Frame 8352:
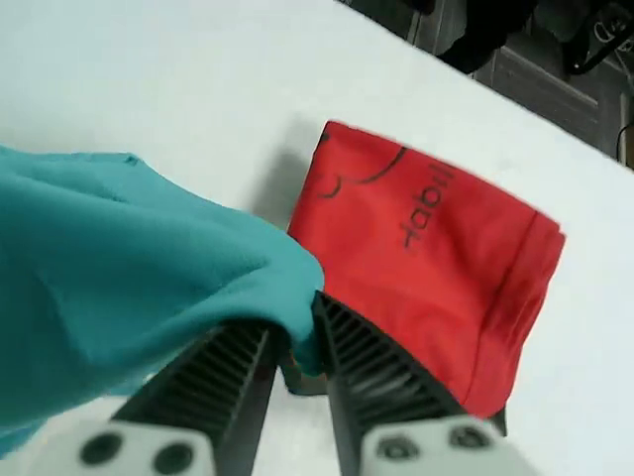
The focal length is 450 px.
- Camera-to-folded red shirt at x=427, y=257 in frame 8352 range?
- 28.1 centimetres
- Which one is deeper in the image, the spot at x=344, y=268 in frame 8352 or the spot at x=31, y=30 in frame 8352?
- The spot at x=31, y=30 in frame 8352
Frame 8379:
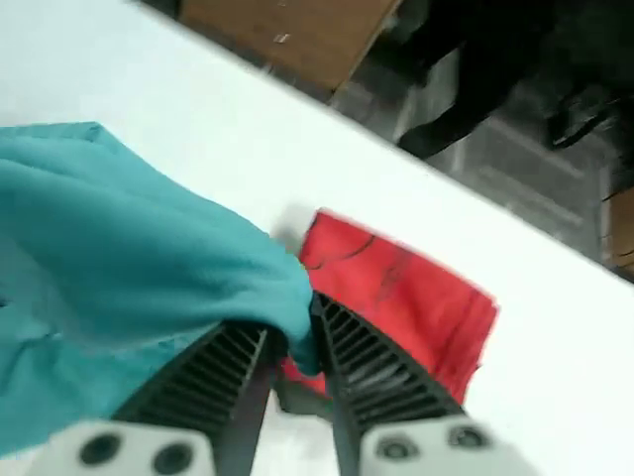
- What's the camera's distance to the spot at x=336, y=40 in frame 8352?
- 36.6 centimetres
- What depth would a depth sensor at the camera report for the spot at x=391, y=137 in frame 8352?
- 35.9 centimetres
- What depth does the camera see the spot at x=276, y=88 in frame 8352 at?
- 33.4 centimetres
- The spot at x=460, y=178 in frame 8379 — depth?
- 148.1 centimetres
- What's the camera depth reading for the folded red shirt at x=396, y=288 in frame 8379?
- 36.7 centimetres
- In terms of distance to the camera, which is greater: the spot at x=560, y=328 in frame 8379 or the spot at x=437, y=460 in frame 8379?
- The spot at x=560, y=328 in frame 8379
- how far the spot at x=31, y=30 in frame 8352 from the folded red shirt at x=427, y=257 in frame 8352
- 29.0 centimetres
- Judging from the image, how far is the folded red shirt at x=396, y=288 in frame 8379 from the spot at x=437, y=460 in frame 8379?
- 29.9 centimetres
